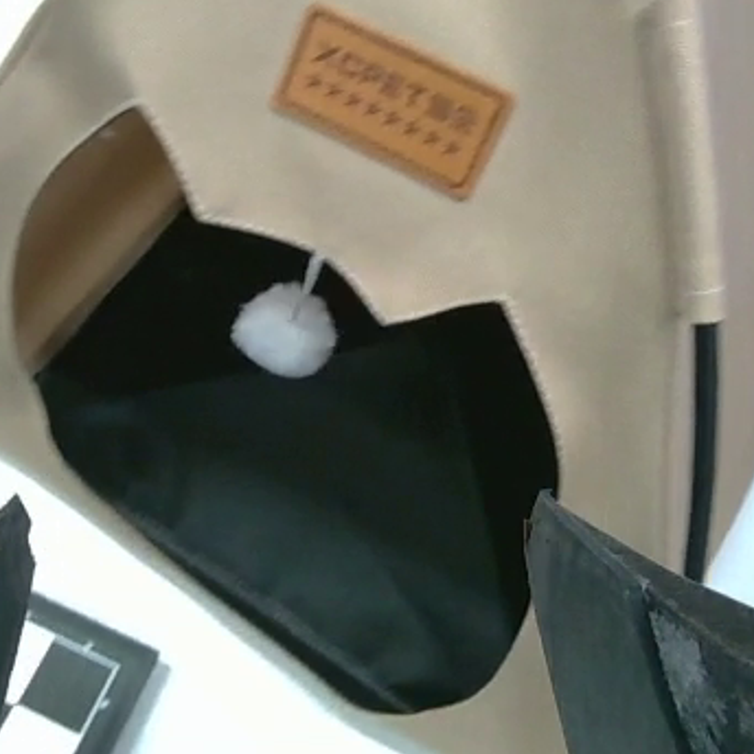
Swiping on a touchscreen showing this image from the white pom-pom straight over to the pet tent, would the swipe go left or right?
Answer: right
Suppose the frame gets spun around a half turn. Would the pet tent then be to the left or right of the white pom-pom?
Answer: left
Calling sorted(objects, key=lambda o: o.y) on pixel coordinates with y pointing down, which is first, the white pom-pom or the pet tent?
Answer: the pet tent
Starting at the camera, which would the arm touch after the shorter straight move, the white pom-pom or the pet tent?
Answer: the pet tent
